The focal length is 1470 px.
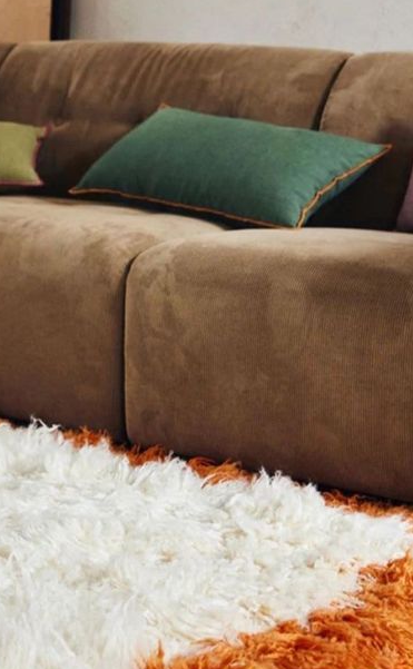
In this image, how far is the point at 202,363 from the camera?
2.60 meters

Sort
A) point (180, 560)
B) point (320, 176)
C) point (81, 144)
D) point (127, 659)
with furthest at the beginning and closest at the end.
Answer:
point (81, 144) → point (320, 176) → point (180, 560) → point (127, 659)

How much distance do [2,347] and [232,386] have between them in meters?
0.54

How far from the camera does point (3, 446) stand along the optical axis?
255 cm

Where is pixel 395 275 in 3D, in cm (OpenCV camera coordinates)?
(31, -10, 242)

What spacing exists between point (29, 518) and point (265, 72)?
161 centimetres

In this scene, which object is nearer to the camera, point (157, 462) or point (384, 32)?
point (157, 462)

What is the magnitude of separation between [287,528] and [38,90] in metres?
1.94

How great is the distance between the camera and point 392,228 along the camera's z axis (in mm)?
3151

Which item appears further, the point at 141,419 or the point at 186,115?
the point at 186,115

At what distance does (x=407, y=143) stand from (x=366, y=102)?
0.48ft

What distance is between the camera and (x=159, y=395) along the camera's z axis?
2.66 meters

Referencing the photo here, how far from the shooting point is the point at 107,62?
375cm

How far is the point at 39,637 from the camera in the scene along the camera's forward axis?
5.72 ft

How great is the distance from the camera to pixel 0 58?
4005 millimetres

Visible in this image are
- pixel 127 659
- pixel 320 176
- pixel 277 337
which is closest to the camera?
pixel 127 659

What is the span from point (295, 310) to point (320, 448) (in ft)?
0.76

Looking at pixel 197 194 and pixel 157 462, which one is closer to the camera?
pixel 157 462

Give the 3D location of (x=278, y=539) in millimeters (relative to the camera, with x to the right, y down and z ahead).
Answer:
(105, 296, 2180)

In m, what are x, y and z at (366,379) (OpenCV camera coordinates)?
(0.26, 0.07, 2.42)

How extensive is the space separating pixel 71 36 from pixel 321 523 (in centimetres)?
260

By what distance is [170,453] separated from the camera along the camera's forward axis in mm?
2631

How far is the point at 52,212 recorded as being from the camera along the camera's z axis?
9.96ft
